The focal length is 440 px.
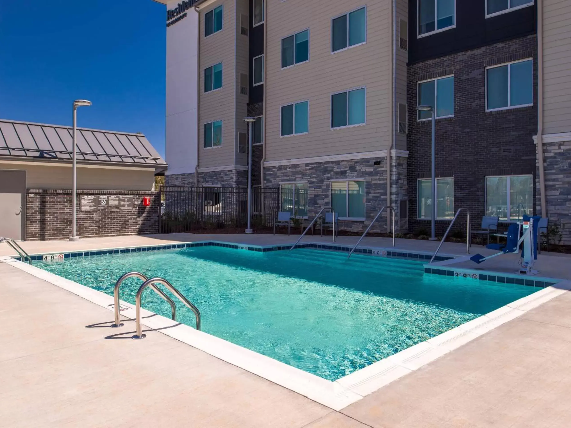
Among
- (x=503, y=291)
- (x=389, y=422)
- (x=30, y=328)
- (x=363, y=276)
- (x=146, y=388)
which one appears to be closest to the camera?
(x=389, y=422)

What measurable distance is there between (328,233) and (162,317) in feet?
39.0

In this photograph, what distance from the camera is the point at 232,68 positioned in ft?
67.9

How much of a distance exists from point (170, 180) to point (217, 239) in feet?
40.3

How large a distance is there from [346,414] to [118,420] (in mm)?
1290

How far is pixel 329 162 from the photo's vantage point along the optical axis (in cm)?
1681

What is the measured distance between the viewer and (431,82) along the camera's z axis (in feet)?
48.6

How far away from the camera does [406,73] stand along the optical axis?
15.3 meters

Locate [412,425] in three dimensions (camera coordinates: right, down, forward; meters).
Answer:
(0.70, 1.16, 2.42)

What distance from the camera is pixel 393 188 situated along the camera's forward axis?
580 inches

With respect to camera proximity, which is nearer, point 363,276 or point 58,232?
point 363,276

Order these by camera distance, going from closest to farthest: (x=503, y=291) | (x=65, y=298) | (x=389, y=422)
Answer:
(x=389, y=422) → (x=65, y=298) → (x=503, y=291)

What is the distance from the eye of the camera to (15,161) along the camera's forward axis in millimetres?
13062

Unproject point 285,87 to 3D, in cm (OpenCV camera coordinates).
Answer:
(-1, -530, 1852)

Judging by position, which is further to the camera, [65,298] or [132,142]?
[132,142]

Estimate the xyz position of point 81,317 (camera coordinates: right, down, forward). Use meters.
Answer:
(-2.14, 1.10, 4.70)

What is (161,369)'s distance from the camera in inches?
127

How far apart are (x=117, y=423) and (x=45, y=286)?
464 cm

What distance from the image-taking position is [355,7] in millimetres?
15857

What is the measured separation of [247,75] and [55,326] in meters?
18.3

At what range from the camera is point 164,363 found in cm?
334

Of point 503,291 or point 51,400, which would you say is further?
point 503,291

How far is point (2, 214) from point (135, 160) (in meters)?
4.48
